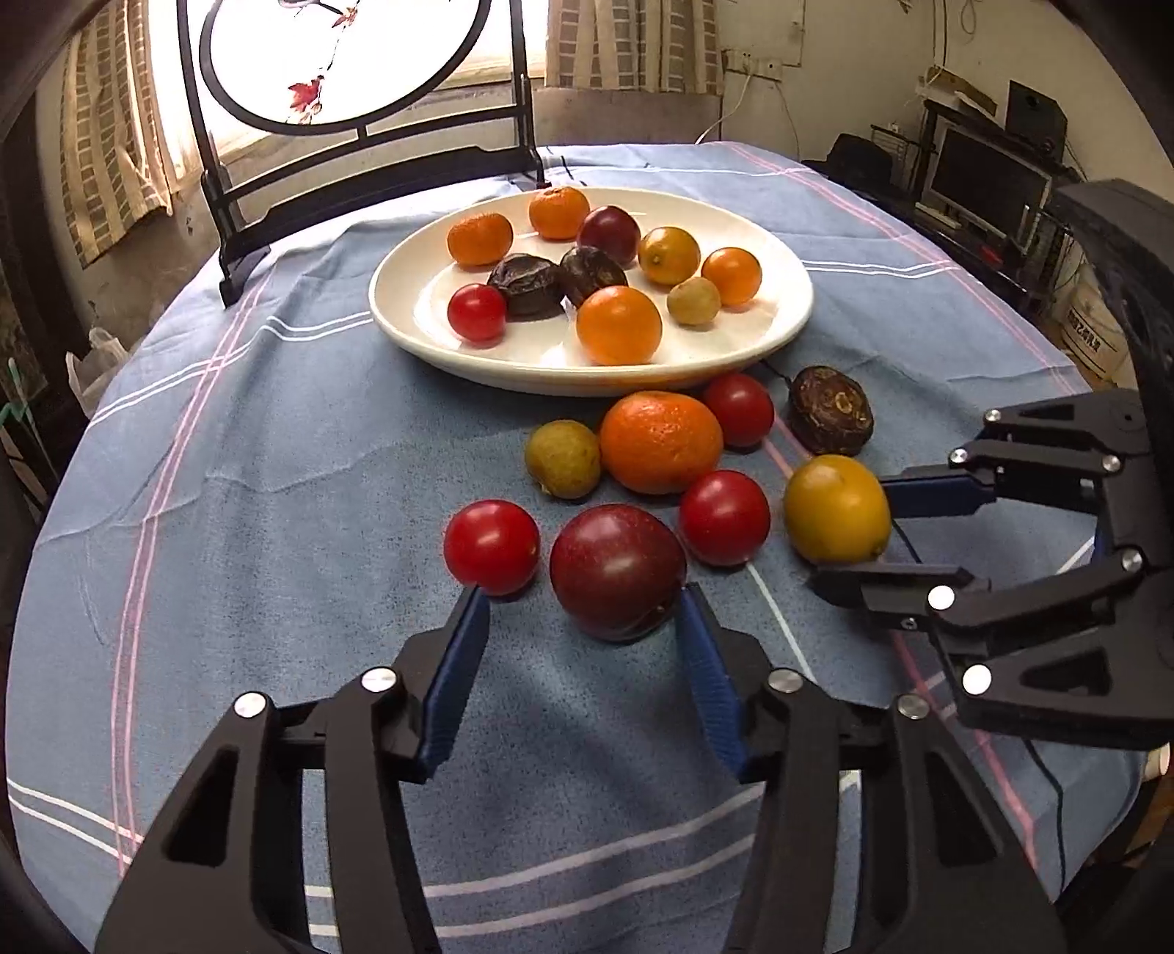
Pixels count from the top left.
Find the true width of the small glossy red round fruit at 491,538.
2.9cm

Range to the small glossy red round fruit at 491,538?
12.9cm

How far away from the viewer does the white plate at 422,266 sit?
25.6cm

